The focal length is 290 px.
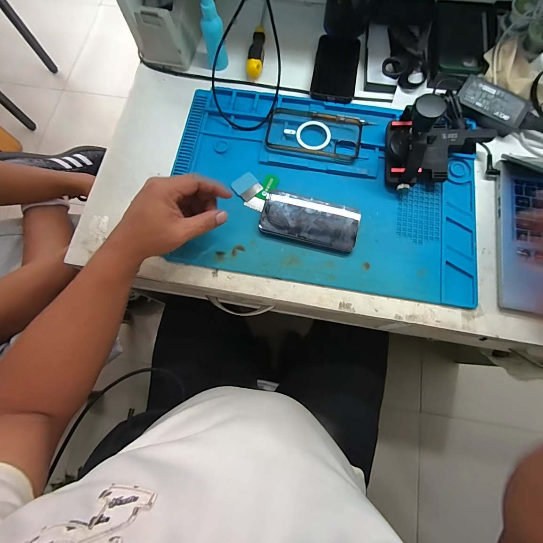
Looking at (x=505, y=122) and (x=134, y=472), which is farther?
(x=505, y=122)

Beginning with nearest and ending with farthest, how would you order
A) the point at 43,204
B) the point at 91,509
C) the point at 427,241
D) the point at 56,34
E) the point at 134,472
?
1. the point at 91,509
2. the point at 134,472
3. the point at 427,241
4. the point at 43,204
5. the point at 56,34

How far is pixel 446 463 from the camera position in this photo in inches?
38.42

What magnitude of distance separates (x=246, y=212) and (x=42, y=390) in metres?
0.34

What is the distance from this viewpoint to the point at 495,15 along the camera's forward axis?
0.52 m

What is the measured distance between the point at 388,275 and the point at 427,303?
67mm

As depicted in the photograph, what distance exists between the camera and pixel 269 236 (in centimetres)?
43.6

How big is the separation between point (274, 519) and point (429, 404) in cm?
105.3

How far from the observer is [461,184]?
452 millimetres

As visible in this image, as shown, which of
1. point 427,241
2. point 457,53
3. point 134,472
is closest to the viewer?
point 134,472

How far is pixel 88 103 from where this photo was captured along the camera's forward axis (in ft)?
4.73

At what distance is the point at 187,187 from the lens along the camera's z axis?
34.6 cm

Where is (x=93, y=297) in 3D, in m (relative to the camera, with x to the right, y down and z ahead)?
(-0.210, 0.031, 0.340)

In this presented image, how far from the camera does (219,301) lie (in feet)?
1.63

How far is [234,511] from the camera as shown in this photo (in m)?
0.23

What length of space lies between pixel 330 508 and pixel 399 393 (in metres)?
0.96

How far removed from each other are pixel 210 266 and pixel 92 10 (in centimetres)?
194.6

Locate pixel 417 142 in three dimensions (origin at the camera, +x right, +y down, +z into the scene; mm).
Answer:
(200, -177, 395)

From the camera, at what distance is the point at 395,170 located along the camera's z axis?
17.04 inches

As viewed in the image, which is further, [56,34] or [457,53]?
[56,34]

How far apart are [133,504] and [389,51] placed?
721 mm

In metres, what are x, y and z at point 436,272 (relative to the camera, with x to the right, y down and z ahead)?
(0.241, 0.002, 0.419)

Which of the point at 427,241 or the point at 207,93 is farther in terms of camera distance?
the point at 207,93
